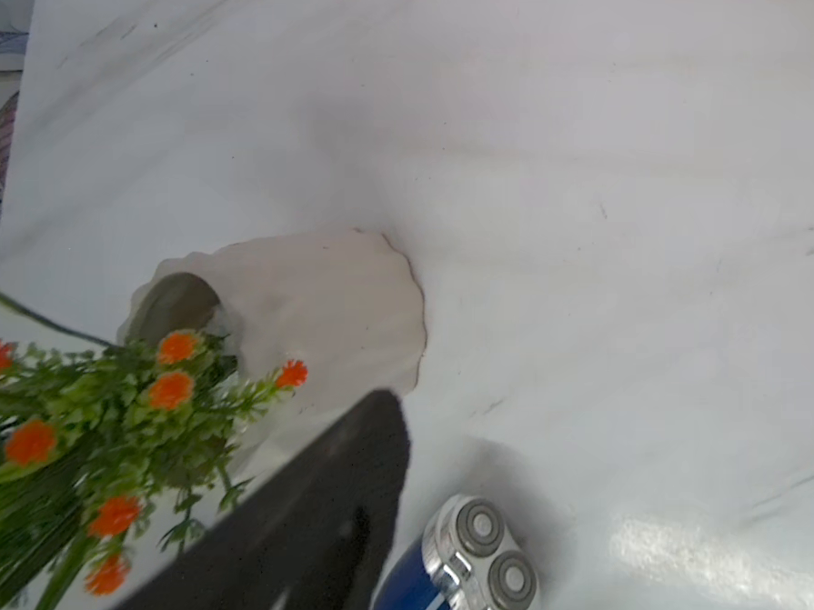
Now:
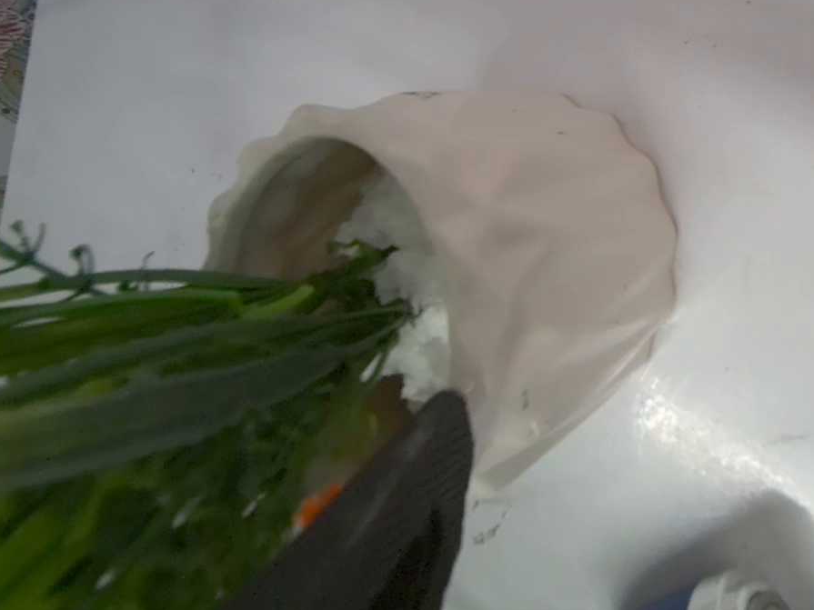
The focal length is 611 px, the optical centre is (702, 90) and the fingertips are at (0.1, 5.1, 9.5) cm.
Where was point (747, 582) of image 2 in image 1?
[465, 497]
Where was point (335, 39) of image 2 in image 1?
[210, 225]
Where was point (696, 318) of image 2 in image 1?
[437, 346]
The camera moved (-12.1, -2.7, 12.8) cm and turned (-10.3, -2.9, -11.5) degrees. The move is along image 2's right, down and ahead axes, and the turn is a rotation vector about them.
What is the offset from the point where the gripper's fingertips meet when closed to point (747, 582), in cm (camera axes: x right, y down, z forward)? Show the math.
Same point in image 1: (465, 497)
Lens distortion: small
Corrected for the turn = (465, 497) rotated by (10.3, 2.9, 11.5) degrees = (461, 304)
Disparity in x = 461 - 747 = -286 px
Pixels from centre = 461 - 702 = -241 px
Depth = (focal length * move right - pixels from centre * move ahead) / disparity = (611 * (-12.1) - (-241) * 12.8) / (-286) = (-7393.1 - (-3084.8)) / (-286) = -4308.3 / (-286) = 15.1 cm
Right of the camera: about 1.1 cm
Down from the camera: about 11.4 cm
From the fingertips = (right, down, depth) - fingertips = (1.1, 11.4, 15.1) - (0.1, 5.1, 9.5) = (1.0, 6.3, 5.6) cm
Between the fingers? no
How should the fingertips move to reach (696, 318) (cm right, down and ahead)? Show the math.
Same point in image 1: (437, 346)
Lens distortion: small
Corrected for the turn = (437, 346) rotated by (10.3, 2.9, 11.5) degrees = (453, 172)
Disparity in x = 453 - 696 = -243 px
Pixels from centre = 453 - 702 = -249 px
Depth = (focal length * move right - pixels from centre * move ahead) / disparity = (611 * (-12.1) - (-249) * 12.8) / (-243) = (-7393.1 - (-3187.2)) / (-243) = -4205.9 / (-243) = 17.3 cm
Right of the camera: about -0.2 cm
Down from the camera: about 6.0 cm
From the fingertips = (right, down, depth) - fingertips = (-0.2, 6.0, 17.3) - (0.1, 5.1, 9.5) = (-0.3, 0.9, 7.8) cm
Between the fingers? no
